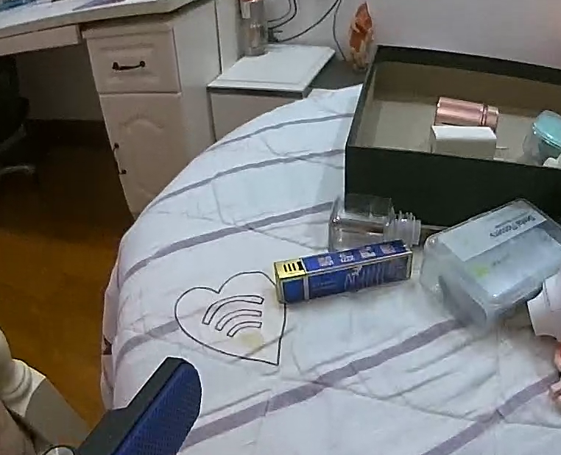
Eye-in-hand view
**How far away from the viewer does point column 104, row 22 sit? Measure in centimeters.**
109.2cm

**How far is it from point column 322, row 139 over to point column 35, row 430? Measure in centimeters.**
53.0cm

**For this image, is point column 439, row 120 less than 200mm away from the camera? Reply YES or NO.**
NO

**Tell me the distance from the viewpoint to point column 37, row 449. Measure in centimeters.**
52.2cm

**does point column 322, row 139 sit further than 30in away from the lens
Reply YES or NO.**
NO

